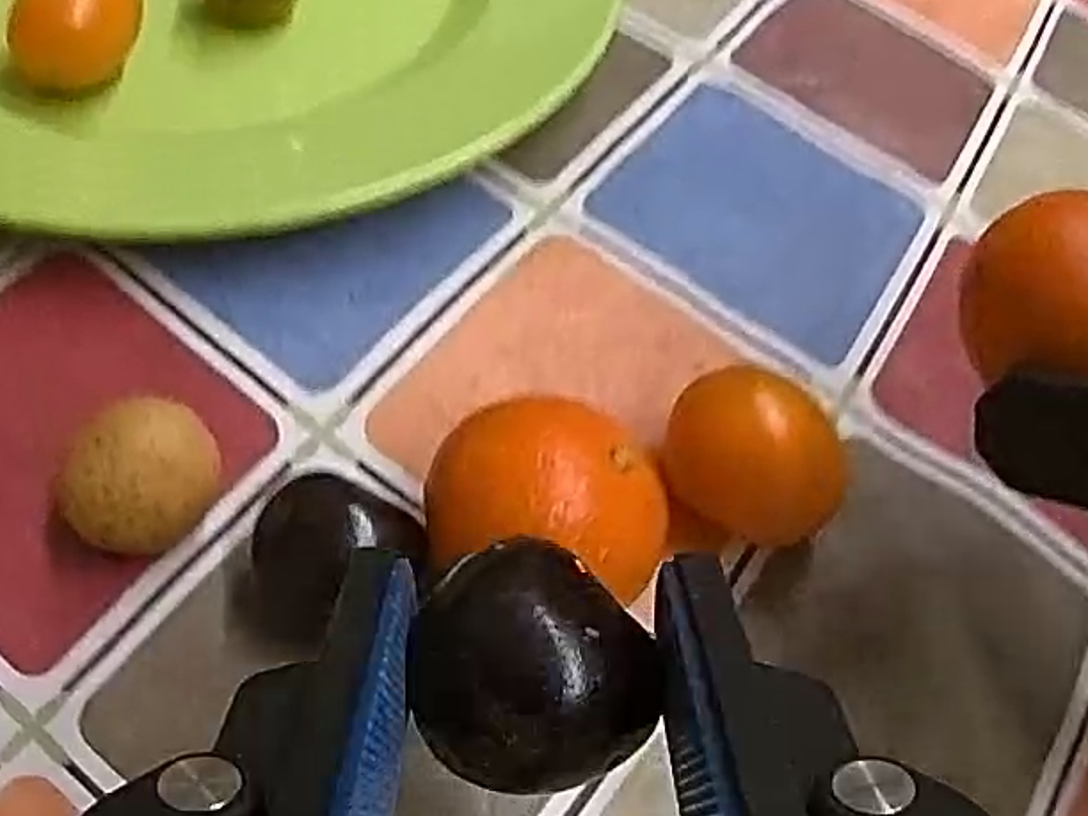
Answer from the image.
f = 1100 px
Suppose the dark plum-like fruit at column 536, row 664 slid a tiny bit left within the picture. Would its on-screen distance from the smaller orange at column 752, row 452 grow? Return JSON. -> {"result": "yes"}
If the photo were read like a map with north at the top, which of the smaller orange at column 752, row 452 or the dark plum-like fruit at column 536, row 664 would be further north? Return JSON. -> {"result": "the smaller orange"}
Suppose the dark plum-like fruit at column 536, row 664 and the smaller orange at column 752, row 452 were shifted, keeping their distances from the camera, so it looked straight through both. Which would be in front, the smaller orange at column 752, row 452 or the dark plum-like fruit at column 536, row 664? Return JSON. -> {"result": "the dark plum-like fruit"}
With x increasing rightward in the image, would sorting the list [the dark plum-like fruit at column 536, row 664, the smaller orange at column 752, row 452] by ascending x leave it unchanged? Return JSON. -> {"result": "yes"}
